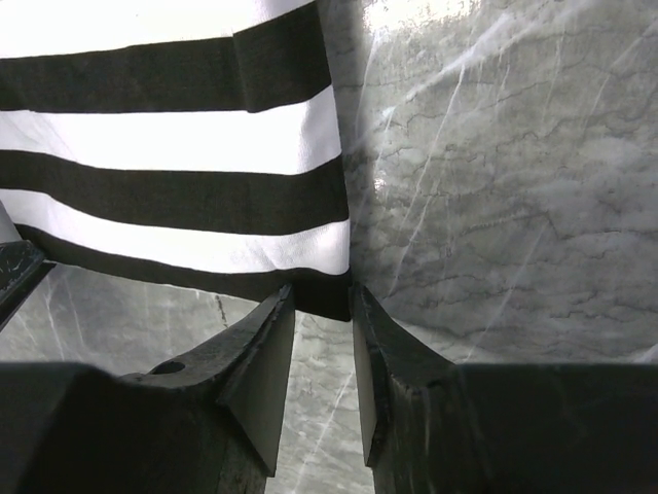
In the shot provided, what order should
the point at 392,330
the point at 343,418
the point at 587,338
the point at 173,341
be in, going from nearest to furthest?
the point at 392,330 < the point at 587,338 < the point at 343,418 < the point at 173,341

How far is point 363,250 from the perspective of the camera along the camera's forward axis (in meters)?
0.142

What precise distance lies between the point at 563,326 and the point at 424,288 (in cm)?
4.4

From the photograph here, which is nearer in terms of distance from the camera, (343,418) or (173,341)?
(343,418)

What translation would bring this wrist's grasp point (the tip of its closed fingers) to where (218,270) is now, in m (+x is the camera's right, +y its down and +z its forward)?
(-0.040, -0.009, 0.005)

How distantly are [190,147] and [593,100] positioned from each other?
0.117 m

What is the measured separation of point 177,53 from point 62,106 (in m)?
0.065

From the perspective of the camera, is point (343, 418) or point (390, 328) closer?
point (390, 328)

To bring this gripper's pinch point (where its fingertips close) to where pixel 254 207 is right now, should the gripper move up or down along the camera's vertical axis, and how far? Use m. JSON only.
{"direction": "up", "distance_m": 0.031}

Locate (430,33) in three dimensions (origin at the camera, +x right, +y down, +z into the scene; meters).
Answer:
(0.024, -0.055, 0.104)

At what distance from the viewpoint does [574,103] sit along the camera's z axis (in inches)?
3.81

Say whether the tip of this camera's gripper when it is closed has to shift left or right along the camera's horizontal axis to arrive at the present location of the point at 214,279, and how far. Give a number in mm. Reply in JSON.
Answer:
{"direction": "left", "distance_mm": 43}

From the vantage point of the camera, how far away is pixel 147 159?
0.474ft

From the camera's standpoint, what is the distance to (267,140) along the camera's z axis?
4.70 inches

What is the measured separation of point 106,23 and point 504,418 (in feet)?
0.501

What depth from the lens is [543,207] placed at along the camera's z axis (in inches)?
4.33

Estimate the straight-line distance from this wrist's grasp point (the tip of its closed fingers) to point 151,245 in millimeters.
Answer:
74

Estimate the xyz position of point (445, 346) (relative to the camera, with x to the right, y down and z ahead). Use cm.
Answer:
(3.9, 3.6, 14.4)

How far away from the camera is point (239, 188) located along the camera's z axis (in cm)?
13.3

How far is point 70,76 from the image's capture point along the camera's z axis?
14.2cm

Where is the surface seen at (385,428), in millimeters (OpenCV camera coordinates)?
(6, 23, 51)

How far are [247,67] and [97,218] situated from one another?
10.7 cm

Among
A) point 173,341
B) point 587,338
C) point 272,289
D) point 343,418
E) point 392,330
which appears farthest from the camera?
point 173,341

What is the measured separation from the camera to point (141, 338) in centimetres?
23.7

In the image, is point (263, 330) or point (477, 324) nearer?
point (263, 330)

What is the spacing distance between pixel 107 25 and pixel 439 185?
115 millimetres

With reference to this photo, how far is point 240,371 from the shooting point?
74 millimetres
